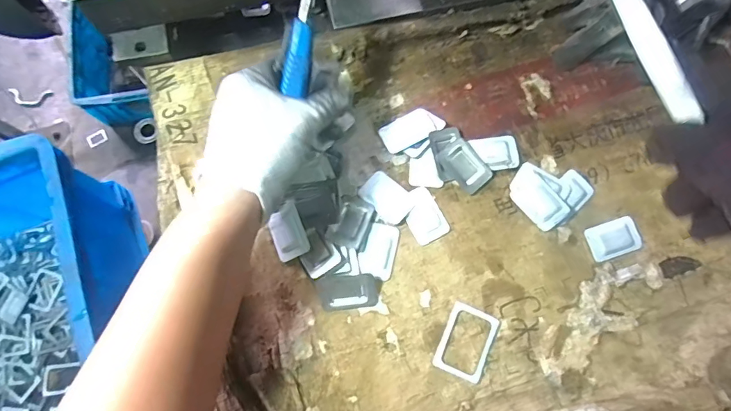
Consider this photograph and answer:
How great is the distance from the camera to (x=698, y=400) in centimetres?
28.6

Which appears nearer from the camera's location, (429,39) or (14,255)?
(429,39)

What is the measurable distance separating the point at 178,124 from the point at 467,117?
0.745ft

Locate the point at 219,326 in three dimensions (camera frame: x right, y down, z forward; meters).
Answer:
(-0.086, 0.071, 0.255)

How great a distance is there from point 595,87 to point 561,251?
13.8 centimetres

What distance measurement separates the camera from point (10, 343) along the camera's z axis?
0.530m

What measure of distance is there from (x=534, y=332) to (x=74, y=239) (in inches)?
17.13

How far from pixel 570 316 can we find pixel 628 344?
0.148 feet

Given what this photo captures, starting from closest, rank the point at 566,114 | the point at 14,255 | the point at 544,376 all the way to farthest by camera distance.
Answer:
the point at 544,376, the point at 566,114, the point at 14,255

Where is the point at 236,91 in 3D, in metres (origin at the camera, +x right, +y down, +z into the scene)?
(-0.079, -0.069, 0.266)

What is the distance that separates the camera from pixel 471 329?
0.319m

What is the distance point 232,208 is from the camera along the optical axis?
232 millimetres

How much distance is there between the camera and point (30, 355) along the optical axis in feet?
1.749

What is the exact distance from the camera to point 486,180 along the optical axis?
337mm

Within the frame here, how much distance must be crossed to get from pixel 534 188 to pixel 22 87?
1.521 metres

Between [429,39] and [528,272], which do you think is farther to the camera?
[429,39]

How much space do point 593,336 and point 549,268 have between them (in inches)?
2.20

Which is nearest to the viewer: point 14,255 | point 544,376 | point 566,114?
point 544,376

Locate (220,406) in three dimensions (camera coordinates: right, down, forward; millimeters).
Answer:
(-104, 144, 313)

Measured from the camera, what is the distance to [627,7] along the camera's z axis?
0.261 metres

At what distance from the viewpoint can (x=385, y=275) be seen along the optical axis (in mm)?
322

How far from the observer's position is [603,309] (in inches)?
12.85

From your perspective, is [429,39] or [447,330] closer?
[447,330]
